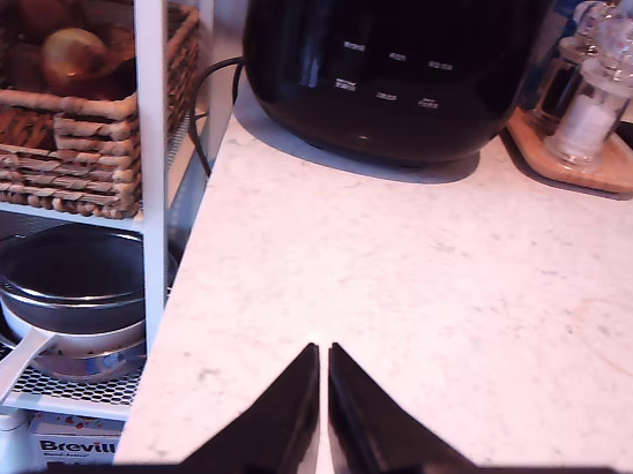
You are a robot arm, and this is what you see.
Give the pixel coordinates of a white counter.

423,283

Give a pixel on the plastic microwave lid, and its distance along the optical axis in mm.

I can't spot any plastic microwave lid.

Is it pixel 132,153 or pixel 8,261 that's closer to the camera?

Pixel 132,153 is in front.

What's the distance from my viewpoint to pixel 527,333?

321 millimetres, roughly.

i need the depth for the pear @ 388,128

This photo doesn't show any pear.

